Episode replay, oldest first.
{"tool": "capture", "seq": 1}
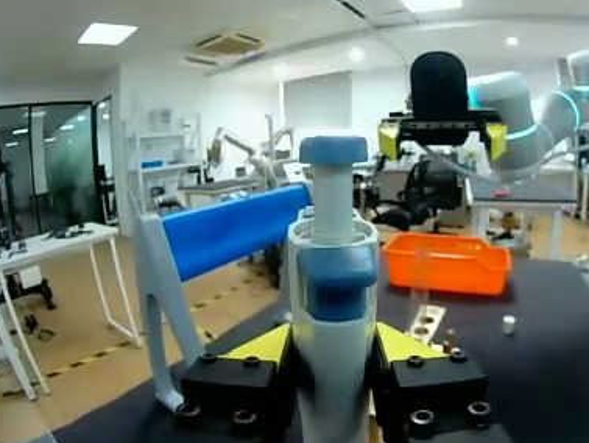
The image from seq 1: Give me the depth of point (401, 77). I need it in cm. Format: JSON {"answer_cm": 510}
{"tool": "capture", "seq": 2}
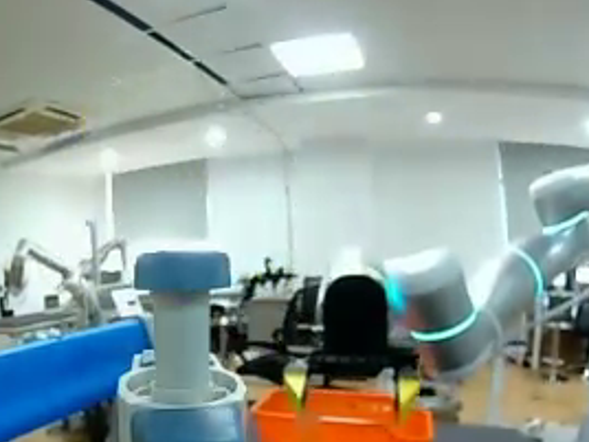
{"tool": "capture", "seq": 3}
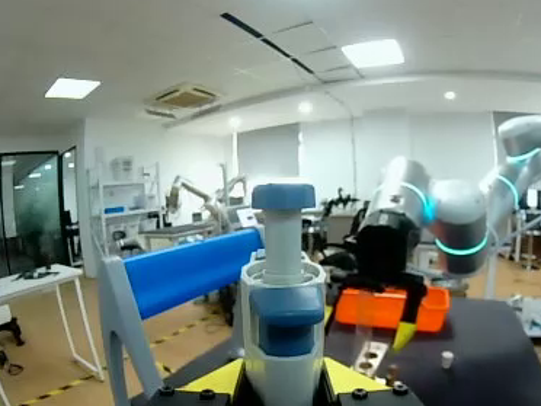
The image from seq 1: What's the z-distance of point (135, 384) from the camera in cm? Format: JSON {"answer_cm": 145}
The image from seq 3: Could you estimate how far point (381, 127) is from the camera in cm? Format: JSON {"answer_cm": 524}
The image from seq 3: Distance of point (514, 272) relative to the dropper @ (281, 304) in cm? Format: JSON {"answer_cm": 458}
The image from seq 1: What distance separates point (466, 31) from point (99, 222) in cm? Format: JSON {"answer_cm": 646}
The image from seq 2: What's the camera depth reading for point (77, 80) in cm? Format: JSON {"answer_cm": 333}
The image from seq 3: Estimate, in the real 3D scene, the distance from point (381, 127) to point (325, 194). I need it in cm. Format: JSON {"answer_cm": 167}
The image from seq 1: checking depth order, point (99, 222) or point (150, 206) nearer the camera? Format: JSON {"answer": "point (150, 206)"}
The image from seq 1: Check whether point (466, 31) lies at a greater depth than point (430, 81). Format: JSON {"answer": true}
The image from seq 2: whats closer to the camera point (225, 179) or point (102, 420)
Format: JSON {"answer": "point (102, 420)"}
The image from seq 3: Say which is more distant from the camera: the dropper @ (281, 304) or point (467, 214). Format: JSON {"answer": "point (467, 214)"}
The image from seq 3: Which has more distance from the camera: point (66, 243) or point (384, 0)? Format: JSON {"answer": "point (66, 243)"}
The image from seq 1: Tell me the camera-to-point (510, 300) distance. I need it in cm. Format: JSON {"answer_cm": 58}
